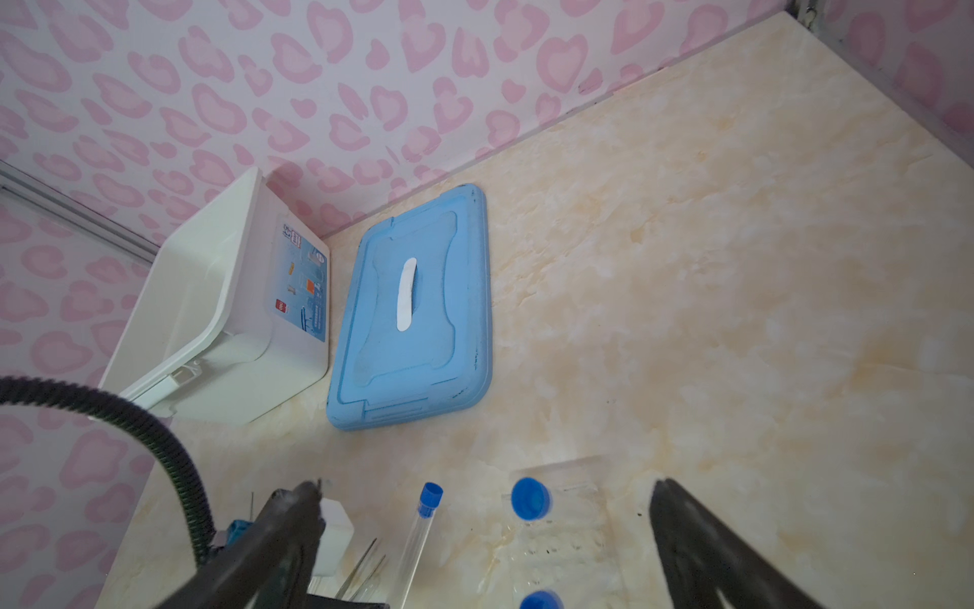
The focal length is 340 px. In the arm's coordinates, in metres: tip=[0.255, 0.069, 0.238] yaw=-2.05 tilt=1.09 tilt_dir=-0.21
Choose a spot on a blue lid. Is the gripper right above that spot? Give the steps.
Blue lid: pixel (529, 496)
Spot straight below the gripper: (617, 521)
Error right in the picture ~ -0.012 m
Error up in the picture ~ 0.006 m
Picture right, in the arm's axes = (cos(yaw), sin(yaw)) = (cos(-2.05), sin(-2.05)) = (-0.461, -0.887)
Picture up, in the arm's axes = (-sin(yaw), cos(yaw)) = (0.887, -0.461)
Move = error right * picture right + error up * picture up = -0.012 * (-0.461, -0.887) + 0.006 * (0.887, -0.461) = (0.011, 0.008) m
Target = tip + move = (0.255, 0.069) + (0.011, 0.008) = (0.266, 0.077) m
Distance to move = sqrt(0.011**2 + 0.008**2) = 0.014 m
Lined up (within 0.02 m)? 0.014 < 0.02, so yes
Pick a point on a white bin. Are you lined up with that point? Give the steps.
White bin: pixel (221, 349)
Spot straight below the gripper: (617, 521)
Error right in the picture ~ -0.374 m
Error up in the picture ~ 0.160 m
Picture right, in the arm's axes = (cos(yaw), sin(yaw)) = (cos(-2.05), sin(-2.05)) = (-0.461, -0.887)
Picture up, in the arm's axes = (-sin(yaw), cos(yaw)) = (0.887, -0.461)
Move = error right * picture right + error up * picture up = -0.374 * (-0.461, -0.887) + 0.160 * (0.887, -0.461) = (0.314, 0.258) m
Target = tip + move = (0.255, 0.069) + (0.314, 0.258) = (0.569, 0.327) m
Distance to move = sqrt(0.314**2 + 0.258**2) = 0.406 m
Lined up (within 0.02 m)? 0.406 >= 0.02, so no
